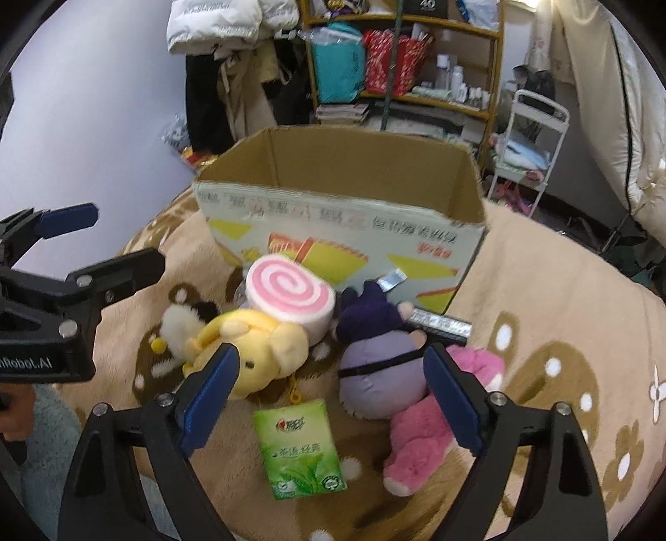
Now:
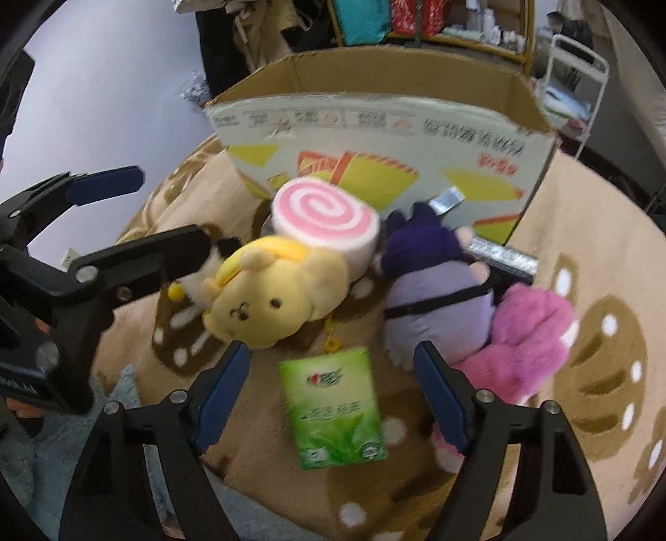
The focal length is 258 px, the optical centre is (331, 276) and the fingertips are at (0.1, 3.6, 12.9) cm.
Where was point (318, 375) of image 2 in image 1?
[284, 422]
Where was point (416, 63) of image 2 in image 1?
[377, 145]
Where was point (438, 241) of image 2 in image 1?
[383, 316]
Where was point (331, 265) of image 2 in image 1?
[295, 336]
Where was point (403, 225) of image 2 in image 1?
[354, 301]
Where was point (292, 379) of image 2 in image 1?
[263, 425]
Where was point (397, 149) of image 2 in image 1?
[351, 239]
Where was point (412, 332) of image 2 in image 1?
[361, 388]
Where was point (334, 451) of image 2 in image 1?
[300, 483]
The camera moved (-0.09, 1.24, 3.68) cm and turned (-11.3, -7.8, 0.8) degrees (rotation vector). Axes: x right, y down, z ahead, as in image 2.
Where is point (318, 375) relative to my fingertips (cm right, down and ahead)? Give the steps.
Match in image 1: (284, 422)
Lens distortion: too large to triangulate
Estimated depth: about 14.5 cm
Right of the camera: about -0.8 cm
Down from the camera: about 5.8 cm
Offset = (right, down, depth) - fingertips = (-0.8, 5.8, 14.5) - (0.1, 3.6, 12.9) = (-0.9, 2.2, 1.6) cm
Between the fingers? no
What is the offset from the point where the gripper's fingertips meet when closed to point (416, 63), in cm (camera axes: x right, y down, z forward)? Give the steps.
Match in image 1: (377, 145)
Lens distortion: too large to triangulate
Estimated depth: about 17.3 cm
Right of the camera: about 8.1 cm
Down from the camera: about -20.4 cm
Offset = (right, down, depth) - fingertips = (8.1, -20.4, 17.3) - (0.1, 3.6, 12.9) = (8.0, -24.0, 4.4) cm
Between the fingers? no
